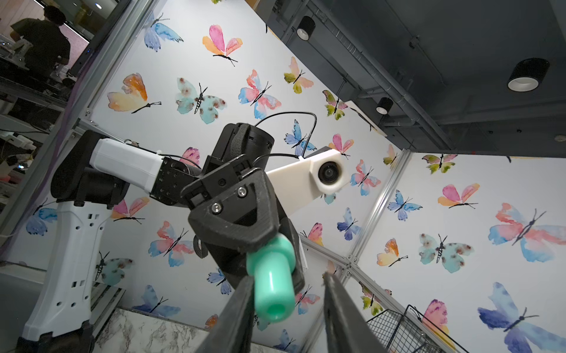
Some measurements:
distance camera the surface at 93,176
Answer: Along the camera's viewing axis, the surface at 93,176 is 34.1 centimeters out.
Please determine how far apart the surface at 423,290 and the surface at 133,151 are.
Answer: The surface at 133,151 lies at a distance from the surface at 423,290 of about 82.8 centimeters.
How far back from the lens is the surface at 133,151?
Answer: The z-distance from the camera to the surface at 133,151 is 31.2 centimeters.
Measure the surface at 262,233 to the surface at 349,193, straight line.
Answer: The surface at 262,233 and the surface at 349,193 are 81.9 centimeters apart.
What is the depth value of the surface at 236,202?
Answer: Along the camera's viewing axis, the surface at 236,202 is 13.3 centimeters out.
